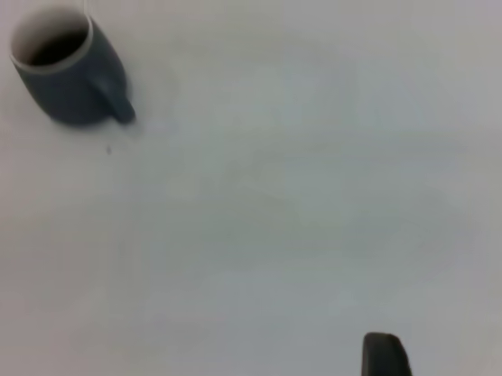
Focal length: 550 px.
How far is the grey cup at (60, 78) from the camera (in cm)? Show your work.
Real span ≈ 9.2 cm
Opposite edges: (31, 95), (114, 50)
Span in the image = sqrt((114 - 31)^2 + (95 - 50)^2) = 94 px
Depth = focal length * real span / span in the image = 550 * 9.2 / 94 = 53.8 cm
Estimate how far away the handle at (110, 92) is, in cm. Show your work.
Real span ≈ 5.6 cm
Opposite edges: (99, 76), (131, 121)
Span in the image = sqrt((131 - 99)^2 + (121 - 76)^2) = 55 px
Depth = focal length * real span / span in the image = 550 * 5.6 / 55 = 56.0 cm
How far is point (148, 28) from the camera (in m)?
0.634
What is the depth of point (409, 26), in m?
0.613
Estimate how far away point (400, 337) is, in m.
0.469
